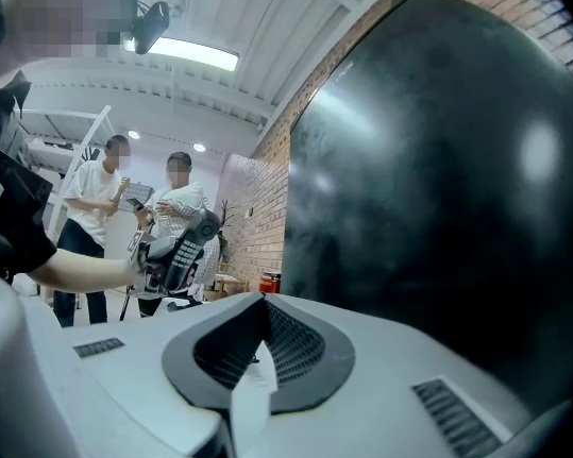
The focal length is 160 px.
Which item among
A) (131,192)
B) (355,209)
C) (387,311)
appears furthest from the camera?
(131,192)

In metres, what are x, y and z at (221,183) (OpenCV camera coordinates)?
(-1.464, -1.030, 3.352)

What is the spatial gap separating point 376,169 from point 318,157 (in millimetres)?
115

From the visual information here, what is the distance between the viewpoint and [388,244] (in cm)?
12.6

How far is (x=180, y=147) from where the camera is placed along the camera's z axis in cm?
286.9

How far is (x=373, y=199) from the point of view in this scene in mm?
144

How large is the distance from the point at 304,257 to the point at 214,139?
255.8cm

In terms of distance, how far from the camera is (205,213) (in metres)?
0.257

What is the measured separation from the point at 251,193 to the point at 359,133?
1.851 metres

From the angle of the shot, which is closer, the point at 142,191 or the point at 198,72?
the point at 198,72

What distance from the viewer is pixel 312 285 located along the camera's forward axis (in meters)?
0.211

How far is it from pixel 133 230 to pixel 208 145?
76.06 inches

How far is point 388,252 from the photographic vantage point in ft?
0.411

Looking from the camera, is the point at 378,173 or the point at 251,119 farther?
the point at 251,119

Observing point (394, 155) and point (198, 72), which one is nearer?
point (394, 155)

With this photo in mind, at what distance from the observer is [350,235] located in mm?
166

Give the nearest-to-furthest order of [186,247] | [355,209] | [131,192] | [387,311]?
[387,311] < [355,209] < [186,247] < [131,192]

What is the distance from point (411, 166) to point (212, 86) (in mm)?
2450

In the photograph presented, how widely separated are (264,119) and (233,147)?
0.646 m

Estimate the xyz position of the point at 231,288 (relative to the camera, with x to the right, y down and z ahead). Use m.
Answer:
(-0.594, 0.663, 1.658)

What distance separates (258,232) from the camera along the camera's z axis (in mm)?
1476

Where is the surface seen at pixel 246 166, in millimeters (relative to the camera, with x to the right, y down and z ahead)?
(-654, -1028, 2448)

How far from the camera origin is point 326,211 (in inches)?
8.07
